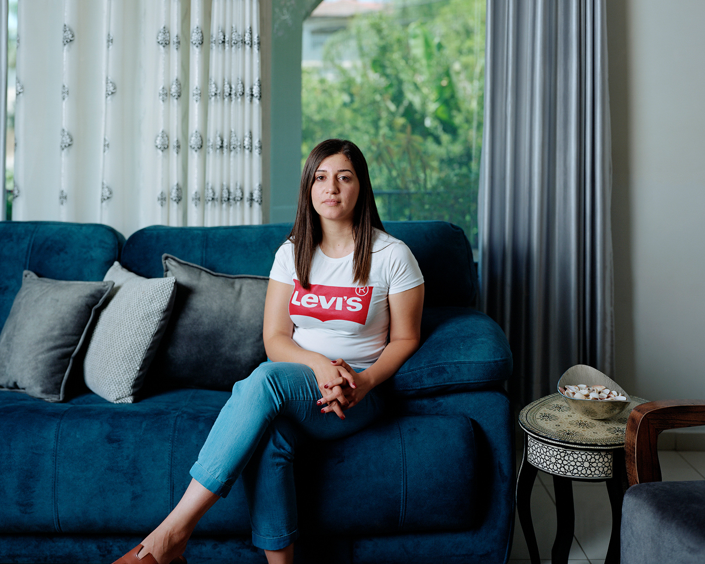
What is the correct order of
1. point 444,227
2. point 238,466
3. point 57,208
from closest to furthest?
1. point 238,466
2. point 444,227
3. point 57,208

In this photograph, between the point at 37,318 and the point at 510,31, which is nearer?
the point at 37,318

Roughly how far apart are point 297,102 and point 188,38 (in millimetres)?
533

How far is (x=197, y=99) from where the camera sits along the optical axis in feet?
8.44

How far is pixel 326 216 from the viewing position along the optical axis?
170cm

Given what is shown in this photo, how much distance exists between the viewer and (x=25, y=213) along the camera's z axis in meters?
2.59

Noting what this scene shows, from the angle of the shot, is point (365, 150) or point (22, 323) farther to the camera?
point (365, 150)

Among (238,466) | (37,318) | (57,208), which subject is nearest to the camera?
(238,466)

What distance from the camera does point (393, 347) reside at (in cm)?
167

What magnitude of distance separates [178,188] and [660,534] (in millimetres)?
2130

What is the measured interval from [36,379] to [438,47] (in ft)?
6.99

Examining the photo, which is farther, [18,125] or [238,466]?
[18,125]

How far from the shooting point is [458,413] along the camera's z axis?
165cm

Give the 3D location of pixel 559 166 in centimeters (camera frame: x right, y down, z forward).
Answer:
(85, -47, 259)

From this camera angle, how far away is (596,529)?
6.39 feet

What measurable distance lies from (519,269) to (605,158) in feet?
1.82

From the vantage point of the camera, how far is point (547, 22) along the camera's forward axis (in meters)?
2.54

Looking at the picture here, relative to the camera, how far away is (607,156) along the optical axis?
255 centimetres

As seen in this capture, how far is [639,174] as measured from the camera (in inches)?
104

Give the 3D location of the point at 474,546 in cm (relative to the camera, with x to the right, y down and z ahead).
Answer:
(31, 68, 161)

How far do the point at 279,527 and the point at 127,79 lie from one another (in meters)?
2.00

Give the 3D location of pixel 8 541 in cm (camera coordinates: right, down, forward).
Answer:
(-89, 67, 158)

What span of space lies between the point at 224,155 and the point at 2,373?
122cm
